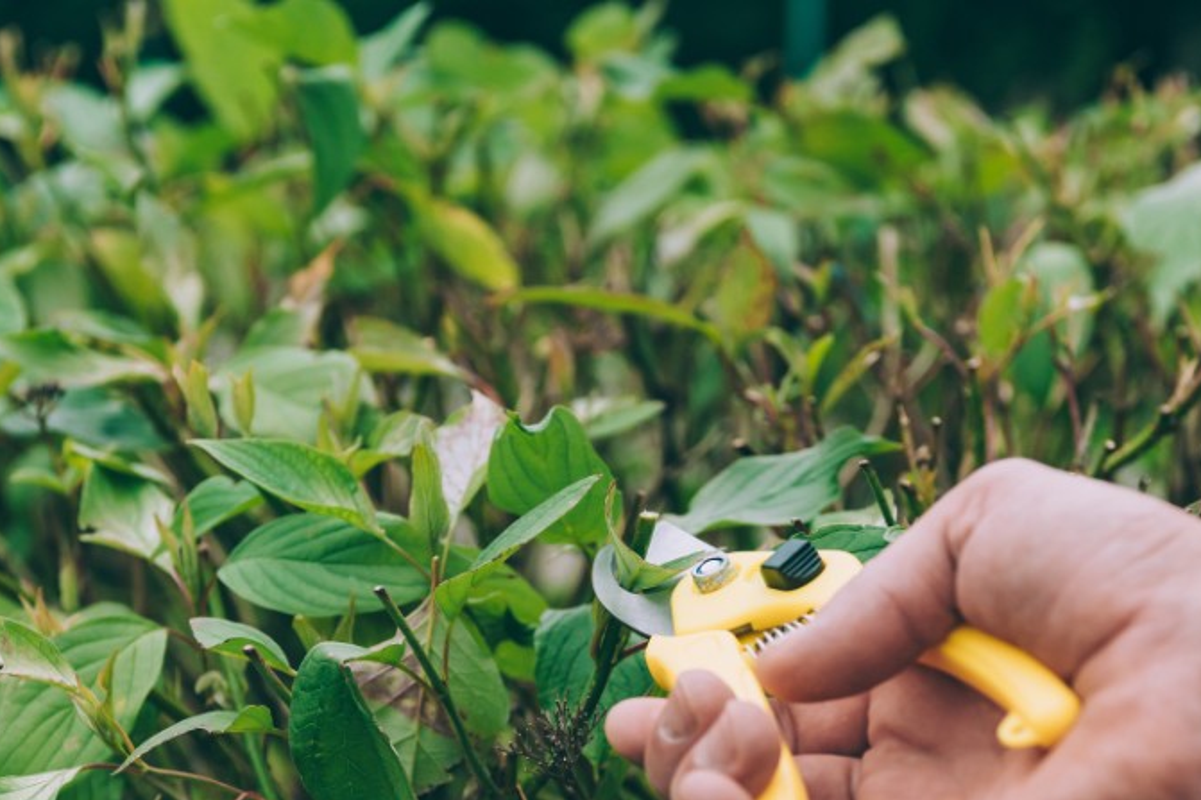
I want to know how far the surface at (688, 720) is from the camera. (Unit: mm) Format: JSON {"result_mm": 550}
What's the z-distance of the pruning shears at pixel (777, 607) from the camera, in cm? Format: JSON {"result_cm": 60.8}
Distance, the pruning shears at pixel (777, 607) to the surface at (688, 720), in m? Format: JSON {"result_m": 0.070}
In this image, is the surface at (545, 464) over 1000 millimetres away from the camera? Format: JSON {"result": false}
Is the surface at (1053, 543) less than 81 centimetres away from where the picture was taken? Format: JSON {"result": true}
